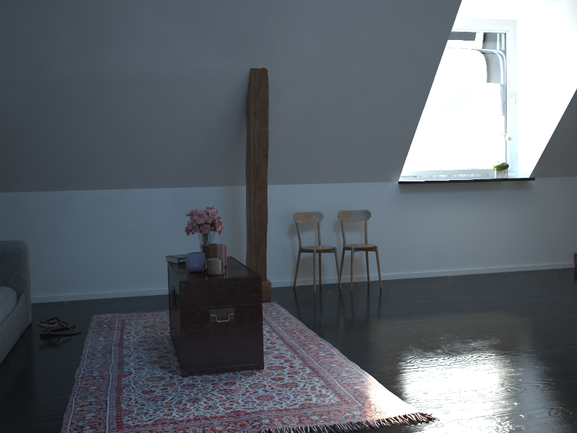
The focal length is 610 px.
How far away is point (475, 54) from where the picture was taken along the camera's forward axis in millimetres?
11746

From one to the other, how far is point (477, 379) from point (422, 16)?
9.69 feet

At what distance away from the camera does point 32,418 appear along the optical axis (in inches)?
100

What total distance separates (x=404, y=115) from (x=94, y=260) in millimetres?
3000

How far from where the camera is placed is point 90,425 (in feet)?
8.05

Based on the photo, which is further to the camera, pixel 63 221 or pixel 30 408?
pixel 63 221

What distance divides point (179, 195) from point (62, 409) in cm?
297

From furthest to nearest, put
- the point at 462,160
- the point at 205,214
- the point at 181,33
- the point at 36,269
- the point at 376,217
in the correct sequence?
the point at 462,160 → the point at 376,217 → the point at 36,269 → the point at 181,33 → the point at 205,214

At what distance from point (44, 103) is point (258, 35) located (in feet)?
5.57

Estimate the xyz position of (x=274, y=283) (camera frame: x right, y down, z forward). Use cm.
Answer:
(-14, 63, 569)

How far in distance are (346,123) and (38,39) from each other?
2.56 meters

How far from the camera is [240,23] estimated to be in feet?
14.7

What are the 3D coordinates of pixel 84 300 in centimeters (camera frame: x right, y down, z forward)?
(-176, 73, 520)

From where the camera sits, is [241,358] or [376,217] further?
[376,217]

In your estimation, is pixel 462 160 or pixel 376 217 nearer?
pixel 376 217

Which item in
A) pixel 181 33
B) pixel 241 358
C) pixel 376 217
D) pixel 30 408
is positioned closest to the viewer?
pixel 30 408

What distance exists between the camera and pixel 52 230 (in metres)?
5.17

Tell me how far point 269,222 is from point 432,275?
174 centimetres

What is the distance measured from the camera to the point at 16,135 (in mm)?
4715

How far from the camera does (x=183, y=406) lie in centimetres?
266

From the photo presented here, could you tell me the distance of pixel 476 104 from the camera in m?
21.9

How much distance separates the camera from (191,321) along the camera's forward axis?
10.1ft

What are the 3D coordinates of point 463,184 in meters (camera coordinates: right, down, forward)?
(1.74, -0.32, 6.15)
